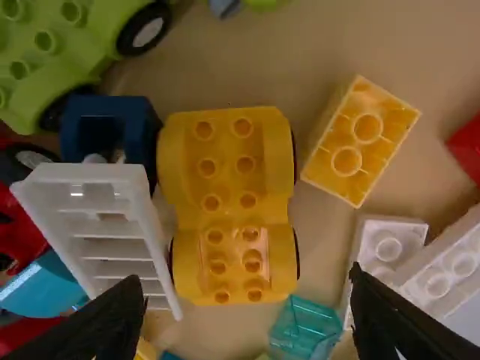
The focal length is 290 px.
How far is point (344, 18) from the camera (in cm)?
13.2
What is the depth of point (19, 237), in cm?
14.1
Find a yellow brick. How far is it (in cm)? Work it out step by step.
Location: (360, 142)
Edge pixels: (327, 191), (389, 93)
Size in the image = √((389 - 327)² + (191 - 93)²) = 116 px
Actual size ≈ 4.7 cm
Distance = focal length × actual size / size in the image = 290 × 4.7 / 116 = 11.8 cm
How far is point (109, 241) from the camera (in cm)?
13.1
